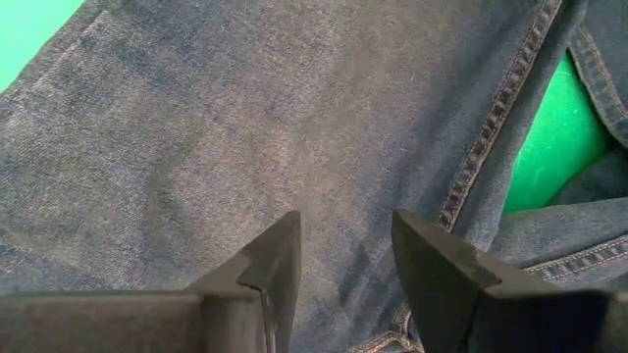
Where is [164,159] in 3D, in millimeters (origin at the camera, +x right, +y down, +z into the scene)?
(-79, -10, 168)

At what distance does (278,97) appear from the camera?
7.20 inches

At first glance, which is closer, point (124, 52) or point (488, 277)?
point (488, 277)

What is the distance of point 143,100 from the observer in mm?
163

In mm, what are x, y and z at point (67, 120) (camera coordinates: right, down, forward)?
(-120, -28, 154)

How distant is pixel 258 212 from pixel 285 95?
6.9 centimetres

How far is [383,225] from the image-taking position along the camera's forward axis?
19.7cm

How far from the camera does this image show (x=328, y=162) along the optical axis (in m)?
0.192

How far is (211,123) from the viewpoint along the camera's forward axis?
0.570 feet

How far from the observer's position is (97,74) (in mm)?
156

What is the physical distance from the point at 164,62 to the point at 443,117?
0.549ft

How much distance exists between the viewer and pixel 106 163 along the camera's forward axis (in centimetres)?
16.0

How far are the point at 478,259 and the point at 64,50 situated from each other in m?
0.192

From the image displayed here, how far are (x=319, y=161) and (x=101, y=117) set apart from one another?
0.383 ft

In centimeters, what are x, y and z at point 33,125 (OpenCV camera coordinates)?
(-13.2, -2.5, 14.9)

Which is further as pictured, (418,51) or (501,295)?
(418,51)

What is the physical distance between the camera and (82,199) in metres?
0.158

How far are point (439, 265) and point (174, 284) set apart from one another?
0.485 ft

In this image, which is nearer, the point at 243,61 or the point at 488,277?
the point at 488,277

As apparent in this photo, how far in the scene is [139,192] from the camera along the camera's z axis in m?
0.166

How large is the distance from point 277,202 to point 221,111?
0.196 ft
